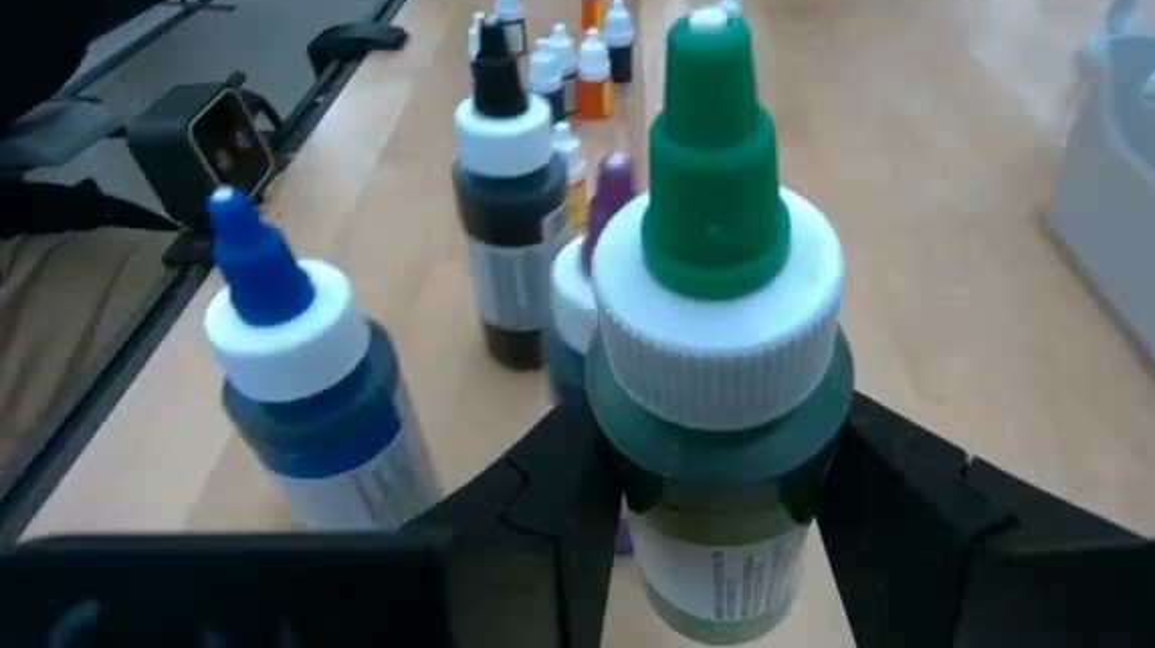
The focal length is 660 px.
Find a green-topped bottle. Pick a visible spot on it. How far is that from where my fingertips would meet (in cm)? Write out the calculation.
Where the fingertips would meet: at (713, 399), depth ≈ 10.9 cm
Green-topped bottle: at (715, 265), depth ≈ 6.9 cm
Ahead = object depth − fingertip depth = 6.9 − 10.9 = -4.0 cm
Right of the fingertips ≈ -0.4 cm
Down from the fingertips ≈ -2.1 cm
Straight-line distance = √(ahead² + right² + down²) = √((-4.0)² + (-0.4)² + (-2.1)²) = 4.5 cm
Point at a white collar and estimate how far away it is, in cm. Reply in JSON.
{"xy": [717, 358], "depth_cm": 6.7}
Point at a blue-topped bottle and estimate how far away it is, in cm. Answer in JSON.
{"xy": [303, 368], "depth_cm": 12.4}
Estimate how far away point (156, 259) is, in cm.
60.4
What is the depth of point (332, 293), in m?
0.129
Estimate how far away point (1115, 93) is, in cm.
28.6
